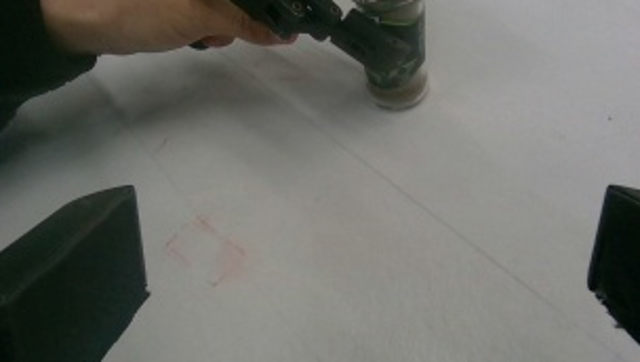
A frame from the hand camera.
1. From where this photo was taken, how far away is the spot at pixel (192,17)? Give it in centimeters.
24.8 cm
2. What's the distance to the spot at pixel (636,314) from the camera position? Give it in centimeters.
8.2 cm
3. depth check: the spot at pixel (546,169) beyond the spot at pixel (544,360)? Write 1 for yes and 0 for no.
1
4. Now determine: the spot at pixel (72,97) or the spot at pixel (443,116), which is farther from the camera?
the spot at pixel (72,97)
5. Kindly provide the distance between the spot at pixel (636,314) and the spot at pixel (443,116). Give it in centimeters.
20.8 cm
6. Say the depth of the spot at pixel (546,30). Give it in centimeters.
30.9 cm
